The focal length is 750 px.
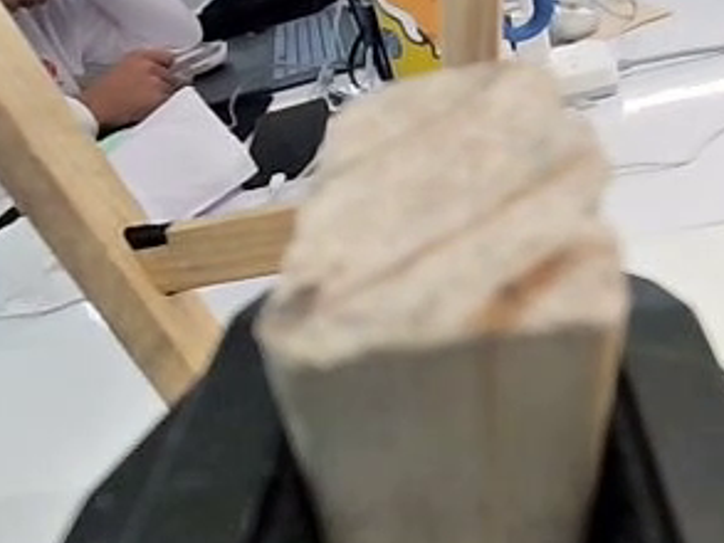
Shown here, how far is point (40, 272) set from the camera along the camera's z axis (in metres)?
0.62

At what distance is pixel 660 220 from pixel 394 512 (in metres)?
0.42

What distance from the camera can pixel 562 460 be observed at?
0.202 feet

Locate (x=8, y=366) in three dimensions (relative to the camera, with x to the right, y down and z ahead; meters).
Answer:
(-0.236, 0.064, 0.534)

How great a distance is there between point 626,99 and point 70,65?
908 millimetres

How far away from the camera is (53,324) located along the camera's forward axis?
570 millimetres

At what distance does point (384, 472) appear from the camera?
0.06 metres

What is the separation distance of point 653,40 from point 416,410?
29.38 inches

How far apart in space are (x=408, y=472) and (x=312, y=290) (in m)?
0.02

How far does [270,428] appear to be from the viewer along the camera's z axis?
64mm

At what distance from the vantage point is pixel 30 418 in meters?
0.47

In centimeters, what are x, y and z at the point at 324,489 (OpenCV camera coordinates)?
(-0.3, 1.9, 6.5)

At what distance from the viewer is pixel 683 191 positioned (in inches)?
18.28

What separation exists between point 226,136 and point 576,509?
0.65 meters

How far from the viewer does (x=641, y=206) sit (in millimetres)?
465

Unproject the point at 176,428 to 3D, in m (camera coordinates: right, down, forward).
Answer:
(-0.016, 0.013, 0.066)

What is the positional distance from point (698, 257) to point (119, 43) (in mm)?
1060

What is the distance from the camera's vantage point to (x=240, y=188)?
0.69 m
